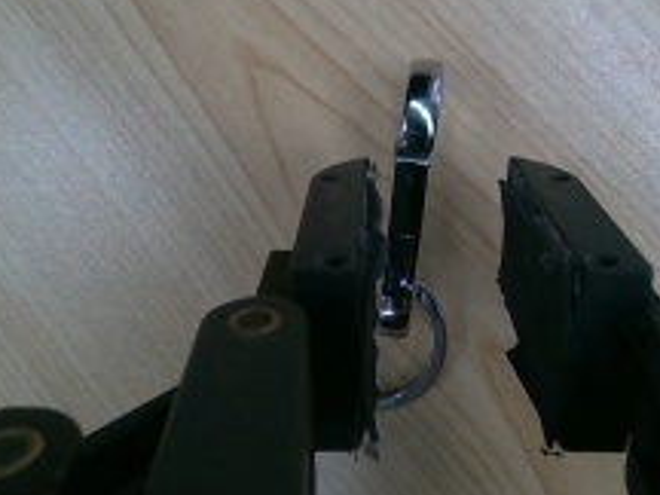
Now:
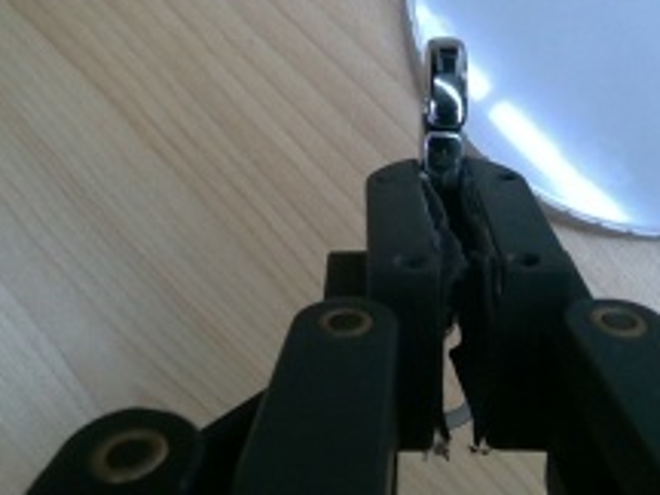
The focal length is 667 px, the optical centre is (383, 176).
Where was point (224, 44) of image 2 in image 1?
out of view
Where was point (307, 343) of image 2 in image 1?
on the gripper
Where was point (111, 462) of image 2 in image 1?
on the gripper
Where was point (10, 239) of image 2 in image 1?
out of view
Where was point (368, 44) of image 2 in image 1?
out of view
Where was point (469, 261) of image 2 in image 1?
on the gripper
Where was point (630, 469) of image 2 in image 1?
on the gripper
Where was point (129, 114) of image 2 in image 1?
out of view
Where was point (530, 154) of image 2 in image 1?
out of view
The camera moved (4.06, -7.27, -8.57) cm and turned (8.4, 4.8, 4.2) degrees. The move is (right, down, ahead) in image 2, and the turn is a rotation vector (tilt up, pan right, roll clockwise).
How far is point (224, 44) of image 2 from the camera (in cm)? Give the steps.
In image 1: out of view, so can't triangulate
Depth by eye ≈ 22.7 cm
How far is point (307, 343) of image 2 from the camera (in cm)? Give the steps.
In image 1: it moves with the camera, so can't triangulate
Depth by eye ≈ 6.8 cm
